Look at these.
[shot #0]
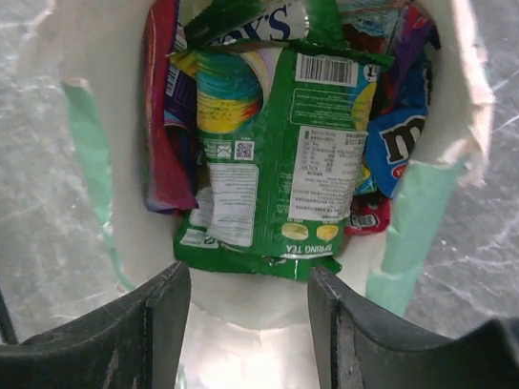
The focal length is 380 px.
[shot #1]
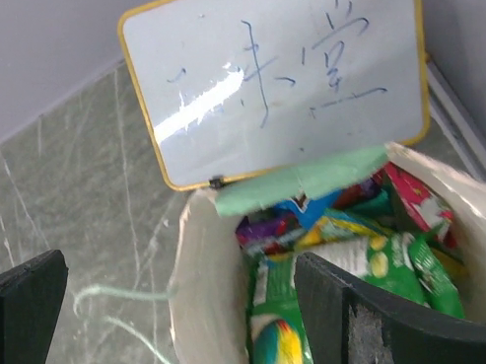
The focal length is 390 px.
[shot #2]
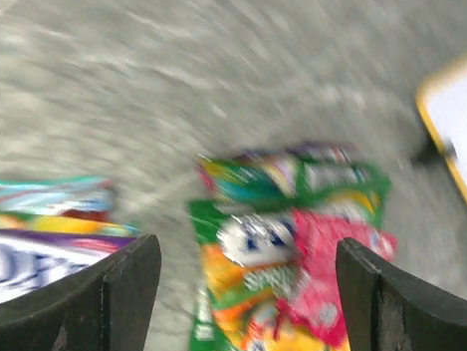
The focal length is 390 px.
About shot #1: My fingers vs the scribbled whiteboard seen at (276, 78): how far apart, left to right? right: 9.0 cm
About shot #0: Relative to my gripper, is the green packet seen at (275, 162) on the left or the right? right
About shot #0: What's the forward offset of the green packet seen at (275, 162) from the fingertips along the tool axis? about 9.9 cm
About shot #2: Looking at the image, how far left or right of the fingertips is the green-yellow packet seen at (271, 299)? right: 0.8 cm
